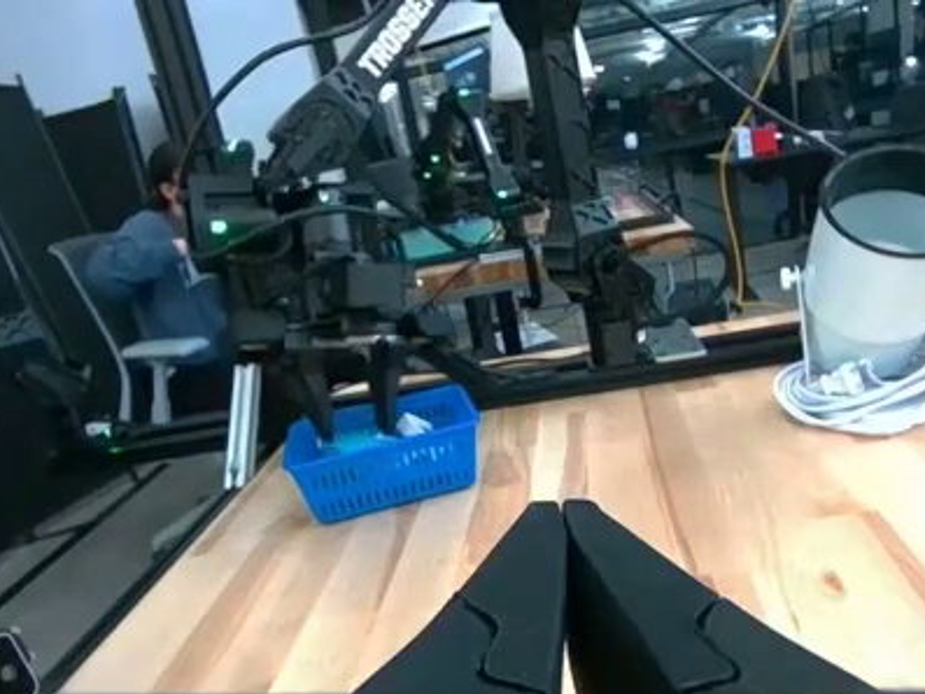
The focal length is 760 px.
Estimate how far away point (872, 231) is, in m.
0.552
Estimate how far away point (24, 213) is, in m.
3.053
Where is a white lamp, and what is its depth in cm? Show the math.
Pixel: (893, 338)
Endpoints: (876, 434), (895, 148)
Apparent size = sqrt((895 - 876)**2 + (434 - 148)**2) = 287 px
Real size ~ 20.8 cm
Depth = focal length * real size / apparent size = 760 * 20.8 / 287 = 55.1 cm
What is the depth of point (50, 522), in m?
2.836
